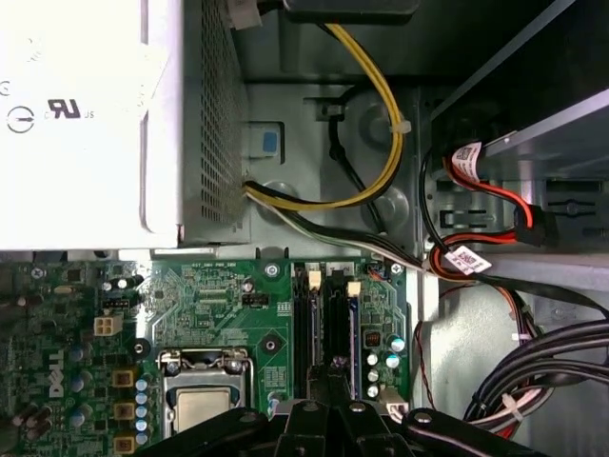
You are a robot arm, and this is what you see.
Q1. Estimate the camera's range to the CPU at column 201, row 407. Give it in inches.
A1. about 8.2in

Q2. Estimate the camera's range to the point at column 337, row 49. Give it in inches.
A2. about 7.5in

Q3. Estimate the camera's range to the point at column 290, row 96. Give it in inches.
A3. about 9.2in

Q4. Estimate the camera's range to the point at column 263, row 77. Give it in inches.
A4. about 8.9in

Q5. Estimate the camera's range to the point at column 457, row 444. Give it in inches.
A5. about 3.7in

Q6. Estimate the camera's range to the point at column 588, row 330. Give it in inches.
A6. about 6.2in

